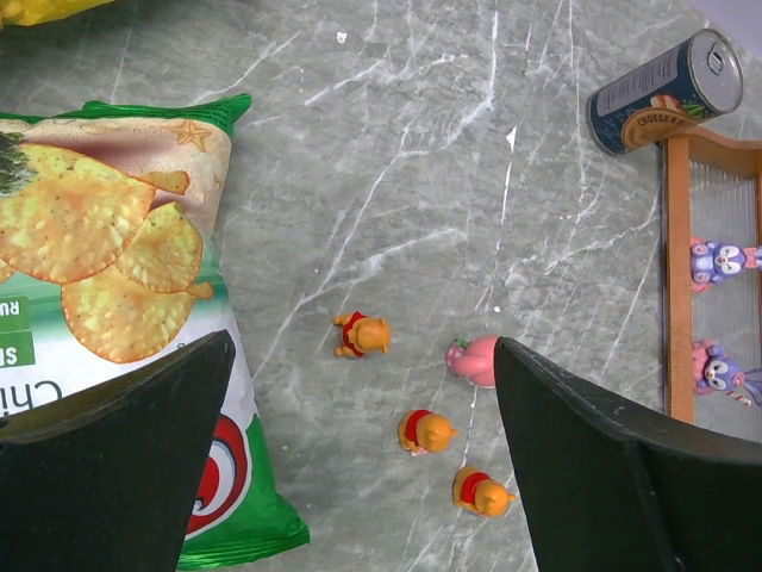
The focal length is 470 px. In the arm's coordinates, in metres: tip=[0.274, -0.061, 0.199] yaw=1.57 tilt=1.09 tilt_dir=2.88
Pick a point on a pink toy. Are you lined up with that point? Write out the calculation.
Pink toy: at (469, 360)
Going straight down, the gripper lands at: (250, 351)
Offset right in the image ~ 0.149 m
Offset up in the image ~ -0.004 m
Image right, in the arm's axes = (cos(yaw), sin(yaw)) = (cos(1.57), sin(1.57)) = (0.001, 1.000)
Image up, in the arm's axes = (-sin(yaw), cos(yaw)) = (-1.000, 0.001)
Move = offset right * image right + offset up * image up = 0.149 * (0.001, 1.000) + (-0.004) * (-1.000, 0.001) = (0.004, 0.149) m
Target = tip + move = (0.274, -0.061) + (0.004, 0.149) = (0.278, 0.088) m
Length of the move = sqrt(0.004**2 + 0.149**2) = 0.149 m
Lined up (within 0.02 m)? 0.149 >= 0.02, so no
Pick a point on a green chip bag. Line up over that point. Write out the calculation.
Green chip bag: at (125, 179)
Going straight down, the gripper lands at: (250, 351)
Offset right in the image ~ -0.078 m
Offset up in the image ~ 0.077 m
Image right, in the arm's axes = (cos(yaw), sin(yaw)) = (cos(1.57), sin(1.57)) = (0.001, 1.000)
Image up, in the arm's axes = (-sin(yaw), cos(yaw)) = (-1.000, 0.001)
Move = offset right * image right + offset up * image up = -0.078 * (0.001, 1.000) + 0.077 * (-1.000, 0.001) = (-0.077, -0.078) m
Target = tip + move = (0.274, -0.061) + (-0.077, -0.078) = (0.197, -0.139) m
Length of the move = sqrt((-0.077)**2 + (-0.078)**2) = 0.110 m
Lined up before the move (within 0.02 m)? 0.110 >= 0.02, so no
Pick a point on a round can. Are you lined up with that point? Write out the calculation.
Round can: at (692, 84)
Going straight down, the gripper lands at: (250, 351)
Offset right in the image ~ 0.325 m
Offset up in the image ~ 0.224 m
Image right, in the arm's axes = (cos(yaw), sin(yaw)) = (cos(1.57), sin(1.57)) = (0.001, 1.000)
Image up, in the arm's axes = (-sin(yaw), cos(yaw)) = (-1.000, 0.001)
Move = offset right * image right + offset up * image up = 0.325 * (0.001, 1.000) + 0.224 * (-1.000, 0.001) = (-0.224, 0.325) m
Target = tip + move = (0.274, -0.061) + (-0.224, 0.325) = (0.050, 0.264) m
Length of the move = sqrt((-0.224)**2 + 0.325**2) = 0.395 m
Lined up (within 0.02 m)? 0.395 >= 0.02, so no
